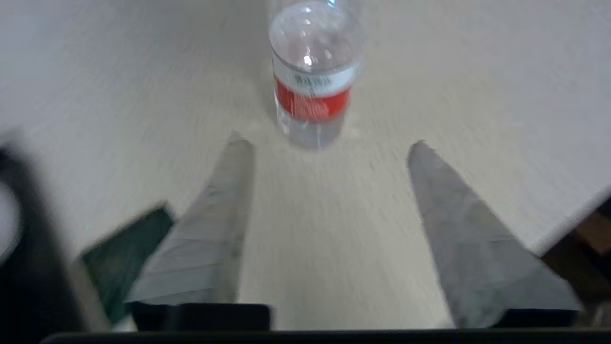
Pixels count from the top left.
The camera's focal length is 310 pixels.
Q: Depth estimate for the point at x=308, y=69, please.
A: 17.0 centimeters.
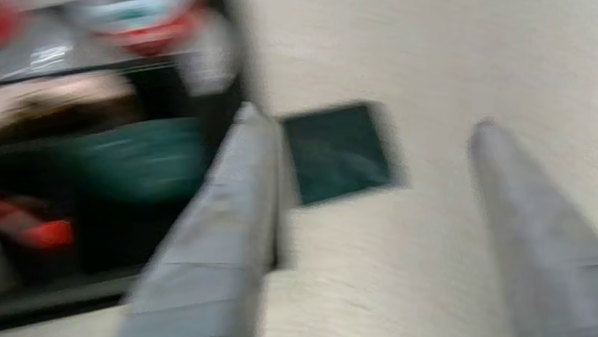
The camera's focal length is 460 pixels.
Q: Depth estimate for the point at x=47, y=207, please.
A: 26.2 centimeters.
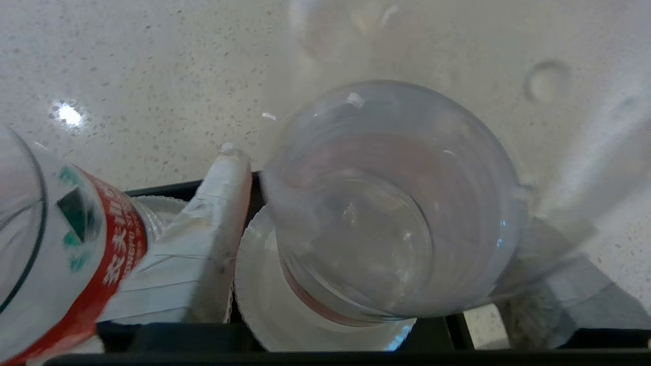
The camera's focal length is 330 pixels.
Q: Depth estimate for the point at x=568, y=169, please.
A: 21.2 centimeters.
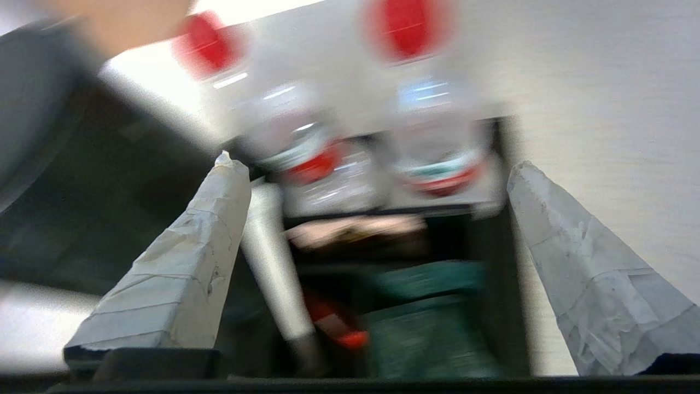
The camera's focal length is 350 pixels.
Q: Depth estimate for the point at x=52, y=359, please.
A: 36.1 centimeters.
